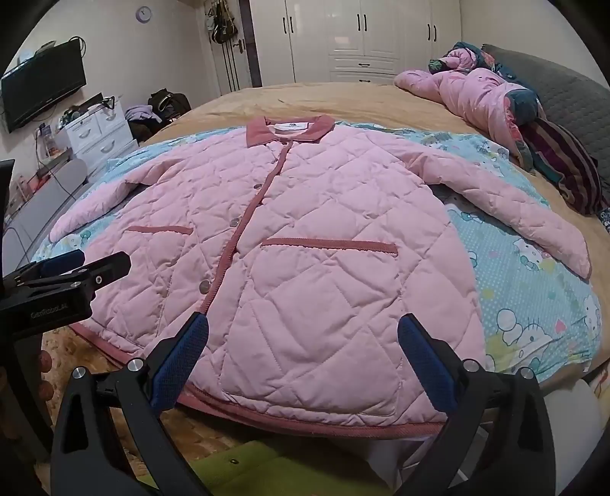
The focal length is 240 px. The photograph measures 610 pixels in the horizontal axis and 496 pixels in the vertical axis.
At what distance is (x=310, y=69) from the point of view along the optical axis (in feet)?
6.789

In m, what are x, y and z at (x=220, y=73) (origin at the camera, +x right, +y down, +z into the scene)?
(-1.217, -2.591, 2.518)

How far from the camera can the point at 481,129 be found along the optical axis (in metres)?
0.673

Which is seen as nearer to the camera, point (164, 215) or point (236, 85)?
point (164, 215)

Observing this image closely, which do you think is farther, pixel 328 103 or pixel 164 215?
pixel 328 103

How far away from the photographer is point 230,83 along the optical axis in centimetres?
259.3

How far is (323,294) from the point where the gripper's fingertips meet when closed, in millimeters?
73

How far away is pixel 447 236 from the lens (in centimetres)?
23.2

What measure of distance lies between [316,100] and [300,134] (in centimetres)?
59.3

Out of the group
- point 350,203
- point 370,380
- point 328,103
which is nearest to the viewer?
point 370,380

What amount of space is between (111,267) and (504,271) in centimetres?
40.8

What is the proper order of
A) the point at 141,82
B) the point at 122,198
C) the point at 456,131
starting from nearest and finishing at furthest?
the point at 122,198 → the point at 456,131 → the point at 141,82

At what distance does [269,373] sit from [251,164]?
1.310ft

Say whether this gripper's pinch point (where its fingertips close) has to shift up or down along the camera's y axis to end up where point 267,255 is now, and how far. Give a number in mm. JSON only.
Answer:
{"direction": "up", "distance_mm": 33}

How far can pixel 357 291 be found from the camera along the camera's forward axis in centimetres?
19.8

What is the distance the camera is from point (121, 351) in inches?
7.16

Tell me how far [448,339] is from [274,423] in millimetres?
160

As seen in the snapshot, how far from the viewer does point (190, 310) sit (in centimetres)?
21.4

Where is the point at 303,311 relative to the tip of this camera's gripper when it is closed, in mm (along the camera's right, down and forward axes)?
(-2, 14, 62)

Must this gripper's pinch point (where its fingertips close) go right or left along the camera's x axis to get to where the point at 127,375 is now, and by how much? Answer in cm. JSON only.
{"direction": "left", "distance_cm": 6.1}

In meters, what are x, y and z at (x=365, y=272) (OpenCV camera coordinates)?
(0.056, 0.019, 0.211)

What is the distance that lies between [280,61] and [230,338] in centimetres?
290.6

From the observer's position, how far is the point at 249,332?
0.188 metres

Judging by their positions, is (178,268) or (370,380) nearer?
(370,380)

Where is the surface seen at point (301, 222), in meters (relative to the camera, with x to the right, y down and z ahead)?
(-0.002, -0.035, 0.278)

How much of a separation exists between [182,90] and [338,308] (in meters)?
3.292

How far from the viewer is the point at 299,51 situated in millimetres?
1909
